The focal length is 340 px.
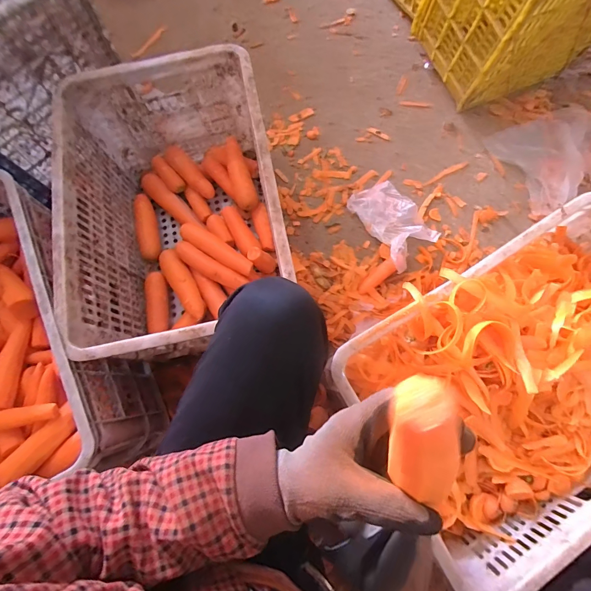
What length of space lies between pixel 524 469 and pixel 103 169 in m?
0.89

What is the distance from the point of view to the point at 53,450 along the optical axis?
493 millimetres

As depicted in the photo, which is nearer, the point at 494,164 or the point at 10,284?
the point at 10,284

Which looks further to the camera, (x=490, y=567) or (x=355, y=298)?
(x=355, y=298)

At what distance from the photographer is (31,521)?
0.768ft

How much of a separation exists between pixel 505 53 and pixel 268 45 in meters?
0.59

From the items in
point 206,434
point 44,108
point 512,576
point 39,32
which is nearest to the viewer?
point 206,434

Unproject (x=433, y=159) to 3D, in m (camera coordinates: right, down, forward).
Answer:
(0.345, -0.341, 0.846)

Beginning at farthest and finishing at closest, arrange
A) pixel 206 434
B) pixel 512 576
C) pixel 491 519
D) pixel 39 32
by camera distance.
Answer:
pixel 39 32 > pixel 491 519 > pixel 512 576 > pixel 206 434

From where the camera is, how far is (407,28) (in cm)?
94.7

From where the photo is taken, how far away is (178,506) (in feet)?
0.83

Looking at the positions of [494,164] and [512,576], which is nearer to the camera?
[512,576]

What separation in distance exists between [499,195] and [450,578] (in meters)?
0.78

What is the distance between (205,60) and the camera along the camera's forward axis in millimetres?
620

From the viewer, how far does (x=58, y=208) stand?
1.745ft

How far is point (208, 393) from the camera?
1.150 ft

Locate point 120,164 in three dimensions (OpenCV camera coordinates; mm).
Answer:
(-385, -287, 743)

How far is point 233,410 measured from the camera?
33.5cm

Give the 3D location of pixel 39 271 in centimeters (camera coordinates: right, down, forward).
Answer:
(-38.1, -3.7, 50.5)

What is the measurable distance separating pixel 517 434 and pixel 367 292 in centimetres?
36.5

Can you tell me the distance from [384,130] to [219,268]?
56.4 centimetres

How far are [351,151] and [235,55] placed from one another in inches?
14.09

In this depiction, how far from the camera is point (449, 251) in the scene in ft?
2.58
